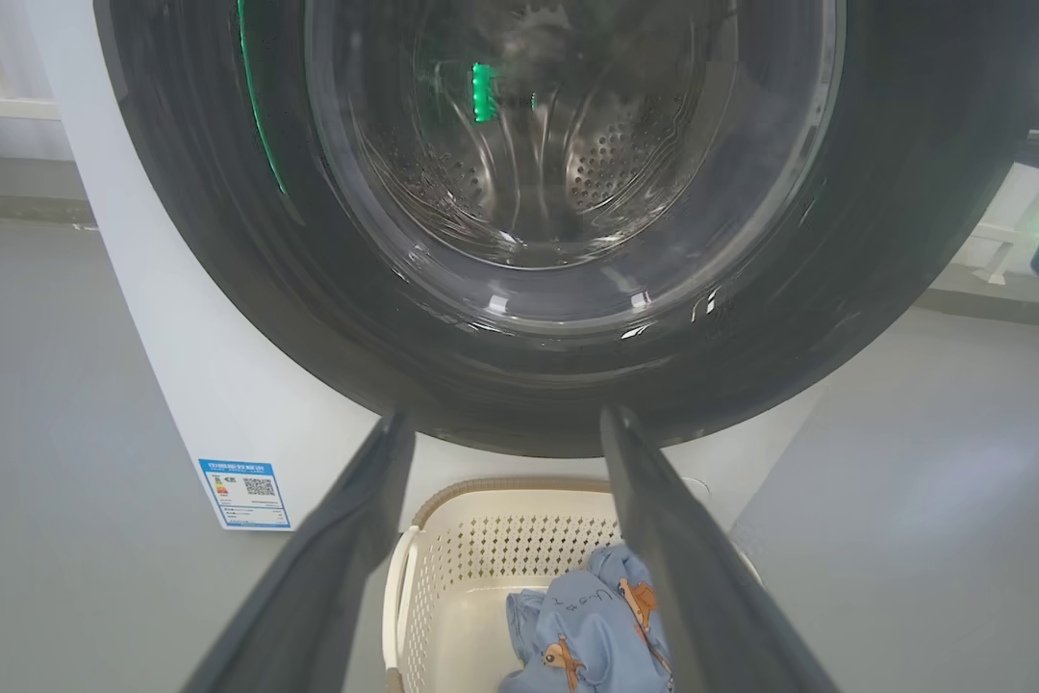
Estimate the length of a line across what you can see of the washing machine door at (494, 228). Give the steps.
Physical size ≈ 47.1 cm
Endpoints: (177, 228), (972, 228)
Size in the image = 972 - 177 = 795 px
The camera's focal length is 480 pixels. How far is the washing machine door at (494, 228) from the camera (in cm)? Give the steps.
Distance from the camera = focal length × physical size / size in the image = 480 × 47.1 / 795 = 28.4 cm
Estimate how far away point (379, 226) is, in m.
0.322
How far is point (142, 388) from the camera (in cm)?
64.9
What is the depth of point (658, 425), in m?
0.372
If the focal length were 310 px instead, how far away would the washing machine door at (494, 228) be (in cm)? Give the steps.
Distance from the camera = focal length × physical size / size in the image = 310 × 47.1 / 795 = 18.4 cm
